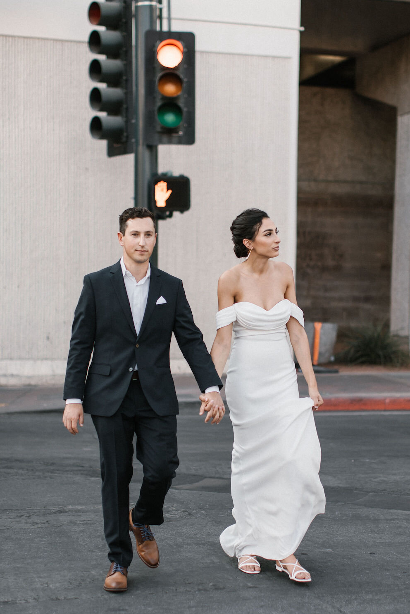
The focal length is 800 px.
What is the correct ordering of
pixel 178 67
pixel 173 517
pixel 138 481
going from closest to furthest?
pixel 173 517 < pixel 138 481 < pixel 178 67

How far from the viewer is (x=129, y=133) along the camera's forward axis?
8204 millimetres

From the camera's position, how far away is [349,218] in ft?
57.3

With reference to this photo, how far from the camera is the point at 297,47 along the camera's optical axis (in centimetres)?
1204

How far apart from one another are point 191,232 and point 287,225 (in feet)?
4.92

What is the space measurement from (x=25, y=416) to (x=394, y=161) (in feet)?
37.6

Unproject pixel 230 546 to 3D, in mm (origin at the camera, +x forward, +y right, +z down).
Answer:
(4490, 141, 1329)

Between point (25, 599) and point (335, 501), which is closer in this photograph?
point (25, 599)

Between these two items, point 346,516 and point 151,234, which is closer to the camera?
point 151,234

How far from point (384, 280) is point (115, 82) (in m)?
11.0

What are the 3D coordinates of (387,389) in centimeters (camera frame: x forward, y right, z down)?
(1070, 243, 110)

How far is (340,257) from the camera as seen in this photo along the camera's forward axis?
57.4 feet

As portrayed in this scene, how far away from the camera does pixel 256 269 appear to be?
14.9 ft

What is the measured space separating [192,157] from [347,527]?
7502 mm

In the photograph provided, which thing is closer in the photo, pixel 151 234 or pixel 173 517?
pixel 151 234

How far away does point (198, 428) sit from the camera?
8.56 m

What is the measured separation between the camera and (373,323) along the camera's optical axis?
16325 mm

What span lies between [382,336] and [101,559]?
9781 millimetres

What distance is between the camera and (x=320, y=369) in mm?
12312

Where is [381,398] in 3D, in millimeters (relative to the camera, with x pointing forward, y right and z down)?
(10078, 2206, 1147)

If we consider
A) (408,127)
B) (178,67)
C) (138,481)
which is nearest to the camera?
(138,481)

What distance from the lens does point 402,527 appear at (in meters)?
5.19

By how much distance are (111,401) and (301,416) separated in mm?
1043
